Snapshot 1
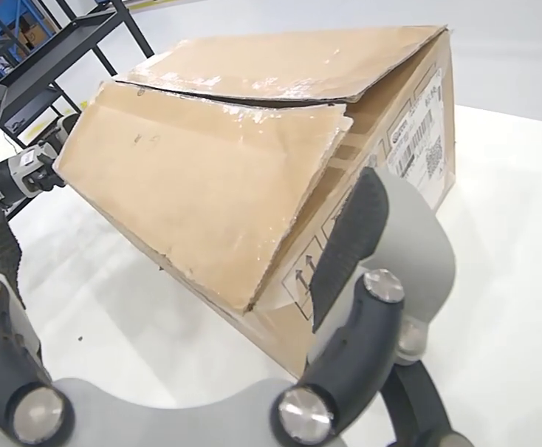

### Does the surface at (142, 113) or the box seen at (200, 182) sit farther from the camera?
the surface at (142, 113)

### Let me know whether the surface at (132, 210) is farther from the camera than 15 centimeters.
yep

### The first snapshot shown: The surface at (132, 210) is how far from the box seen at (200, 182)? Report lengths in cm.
6.2 centimeters

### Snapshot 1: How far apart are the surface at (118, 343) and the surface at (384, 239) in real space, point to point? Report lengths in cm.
39.1 centimeters

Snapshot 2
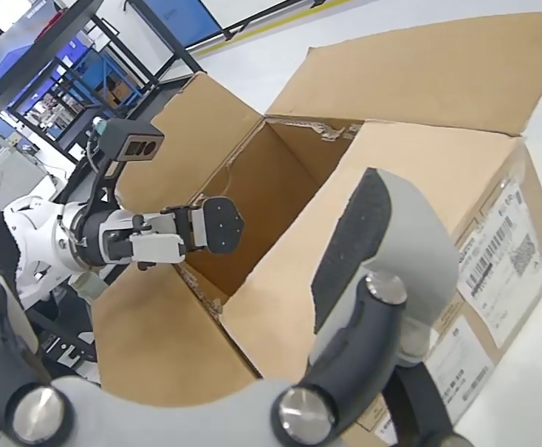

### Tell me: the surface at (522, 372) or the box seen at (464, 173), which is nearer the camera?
the box seen at (464, 173)

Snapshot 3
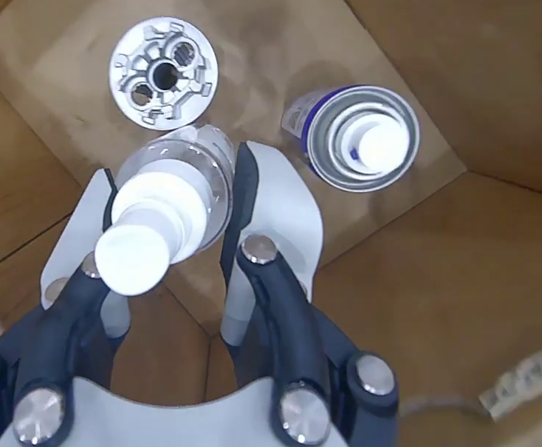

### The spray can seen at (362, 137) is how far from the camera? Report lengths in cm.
13.6 centimeters

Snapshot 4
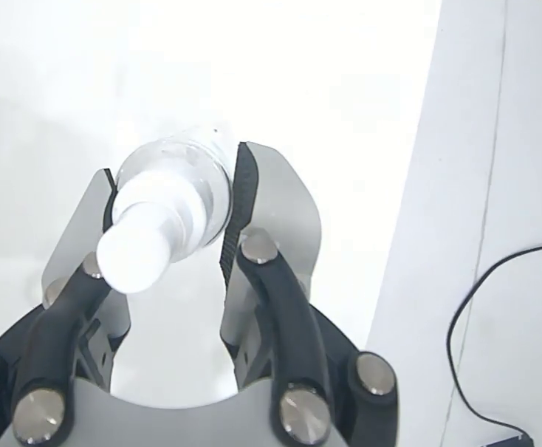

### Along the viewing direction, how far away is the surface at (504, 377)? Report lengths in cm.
100.1 centimeters

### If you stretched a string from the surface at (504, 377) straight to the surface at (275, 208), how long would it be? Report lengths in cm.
110.7 centimeters

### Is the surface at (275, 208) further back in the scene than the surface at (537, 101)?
nope

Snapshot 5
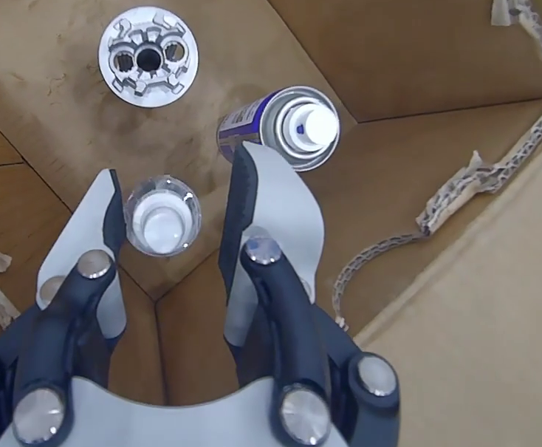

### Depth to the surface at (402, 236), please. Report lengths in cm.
17.1 centimeters

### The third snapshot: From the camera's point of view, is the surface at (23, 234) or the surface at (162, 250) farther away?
the surface at (23, 234)

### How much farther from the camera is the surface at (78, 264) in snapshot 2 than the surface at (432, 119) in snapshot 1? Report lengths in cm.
6.6 centimeters

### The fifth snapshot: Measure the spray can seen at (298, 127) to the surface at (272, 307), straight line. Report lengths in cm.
11.2 centimeters

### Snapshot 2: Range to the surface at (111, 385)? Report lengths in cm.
32.5 centimeters

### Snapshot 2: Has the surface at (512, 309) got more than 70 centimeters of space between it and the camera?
nope

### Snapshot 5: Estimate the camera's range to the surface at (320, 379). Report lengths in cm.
7.3 centimeters

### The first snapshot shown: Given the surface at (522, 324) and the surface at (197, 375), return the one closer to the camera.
the surface at (522, 324)

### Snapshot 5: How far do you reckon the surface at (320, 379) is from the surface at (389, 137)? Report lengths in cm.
20.3 centimeters

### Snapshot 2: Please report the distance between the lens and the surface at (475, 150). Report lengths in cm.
26.8 centimeters

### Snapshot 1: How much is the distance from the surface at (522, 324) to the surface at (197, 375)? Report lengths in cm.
25.9 centimeters

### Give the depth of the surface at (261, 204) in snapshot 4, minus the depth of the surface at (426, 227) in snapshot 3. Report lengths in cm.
-14.3 centimeters

